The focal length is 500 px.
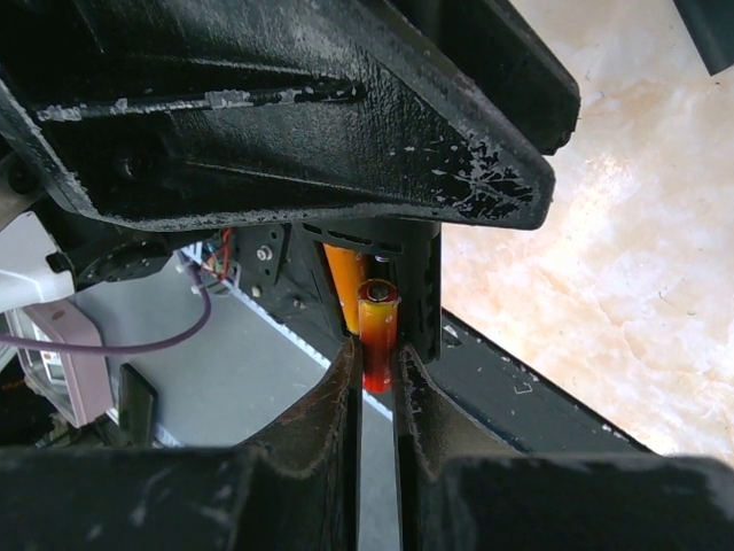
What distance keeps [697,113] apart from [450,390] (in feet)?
0.806

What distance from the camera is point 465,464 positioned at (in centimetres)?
3.9

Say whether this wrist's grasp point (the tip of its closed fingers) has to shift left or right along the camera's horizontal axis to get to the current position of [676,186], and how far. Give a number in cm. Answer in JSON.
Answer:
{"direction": "right", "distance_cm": 15.3}

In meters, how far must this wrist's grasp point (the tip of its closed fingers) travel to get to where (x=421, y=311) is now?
0.025

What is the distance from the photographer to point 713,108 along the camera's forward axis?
222 millimetres

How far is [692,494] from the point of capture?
0.103 ft

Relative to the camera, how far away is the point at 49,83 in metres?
0.077

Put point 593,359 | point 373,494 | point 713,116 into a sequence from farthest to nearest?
point 373,494
point 593,359
point 713,116

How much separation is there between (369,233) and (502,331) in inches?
9.86

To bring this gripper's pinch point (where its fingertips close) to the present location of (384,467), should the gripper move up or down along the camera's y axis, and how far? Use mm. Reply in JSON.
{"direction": "down", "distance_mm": 160}

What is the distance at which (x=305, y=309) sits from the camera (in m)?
0.441

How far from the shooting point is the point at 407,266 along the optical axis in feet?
0.383

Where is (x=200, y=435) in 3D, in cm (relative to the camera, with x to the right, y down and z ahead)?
(-22.6, 21.8, 68.5)

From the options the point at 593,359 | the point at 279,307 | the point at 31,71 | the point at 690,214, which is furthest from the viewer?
the point at 279,307

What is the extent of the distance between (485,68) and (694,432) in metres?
0.294

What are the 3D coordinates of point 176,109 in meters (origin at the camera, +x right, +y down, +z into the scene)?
(-0.028, -0.025, 0.075)

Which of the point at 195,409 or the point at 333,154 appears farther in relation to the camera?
the point at 195,409

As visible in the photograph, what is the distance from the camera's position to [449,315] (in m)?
0.360

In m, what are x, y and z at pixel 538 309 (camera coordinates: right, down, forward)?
(0.111, 0.022, 0.315)

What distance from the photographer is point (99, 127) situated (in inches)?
3.32

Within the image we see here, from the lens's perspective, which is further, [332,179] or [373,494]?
[373,494]

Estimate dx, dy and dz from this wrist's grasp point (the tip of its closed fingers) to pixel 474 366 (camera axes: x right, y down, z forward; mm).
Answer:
(75, 45, 211)

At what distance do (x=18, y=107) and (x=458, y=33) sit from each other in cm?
6.8

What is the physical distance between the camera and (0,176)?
85mm

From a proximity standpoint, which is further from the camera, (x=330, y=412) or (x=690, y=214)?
(x=690, y=214)
